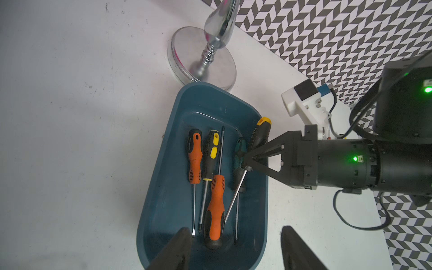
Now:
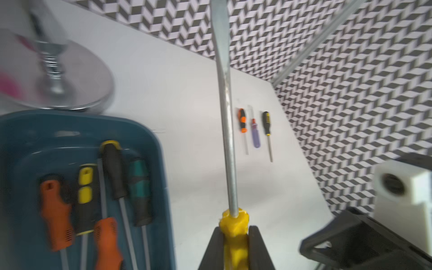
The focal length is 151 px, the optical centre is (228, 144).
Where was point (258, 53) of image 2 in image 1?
[349, 76]
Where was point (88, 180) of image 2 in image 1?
[216, 142]
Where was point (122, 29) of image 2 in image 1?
[242, 35]
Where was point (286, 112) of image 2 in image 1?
hidden
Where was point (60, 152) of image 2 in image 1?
[199, 117]
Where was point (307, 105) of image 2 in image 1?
hidden
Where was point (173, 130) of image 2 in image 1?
hidden
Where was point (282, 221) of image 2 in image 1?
[341, 251]
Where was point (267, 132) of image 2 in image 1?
hidden
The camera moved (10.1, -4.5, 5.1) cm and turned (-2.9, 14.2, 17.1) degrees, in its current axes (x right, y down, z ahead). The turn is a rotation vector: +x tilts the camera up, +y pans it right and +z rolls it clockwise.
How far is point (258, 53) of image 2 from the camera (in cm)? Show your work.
Match in image 1: (349, 76)
Lens distortion: small, but non-square pixels can throw off triangulation
Depth ≈ 66.1 cm
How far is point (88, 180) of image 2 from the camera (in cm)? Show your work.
Match in image 1: (216, 142)
Lens distortion: small
Corrected for the turn = (216, 142) rotated by (2.9, -14.2, -17.1) degrees = (176, 144)
Parallax in x = 176 - 88 = 88 px
Pixels from centre = 176 - 228 = -52 px
Depth = (focal length * move right - pixels from centre * move ahead) / parallax = (151 * 10.1 - (-52) * 5.1) / 88 = (1525.1 - (-265.2)) / 88 = 1790.3 / 88 = 20.3 cm
